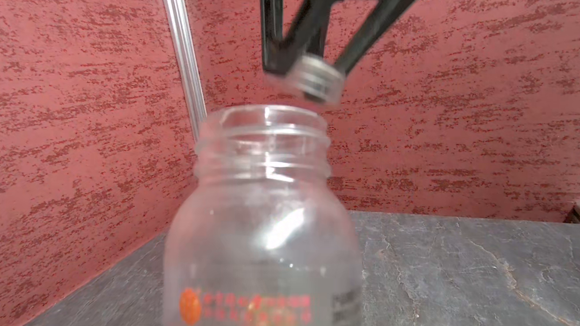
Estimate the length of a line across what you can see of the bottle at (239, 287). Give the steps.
Actual size ≈ 4.3 cm
Edge pixels: (164, 287), (360, 287)
Size in the image = 360 - 164 = 196 px
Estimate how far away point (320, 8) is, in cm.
12.6
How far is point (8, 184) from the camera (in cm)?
43.0
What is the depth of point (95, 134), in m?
0.54
